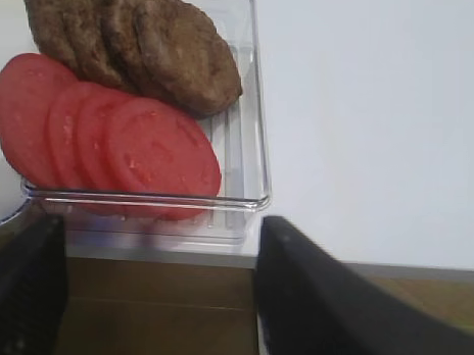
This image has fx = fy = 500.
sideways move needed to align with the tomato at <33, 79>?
Left: 7.2 cm
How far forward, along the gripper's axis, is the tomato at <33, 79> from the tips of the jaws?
17.2 cm
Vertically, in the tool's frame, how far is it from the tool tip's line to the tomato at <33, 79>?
Up: 0.2 cm
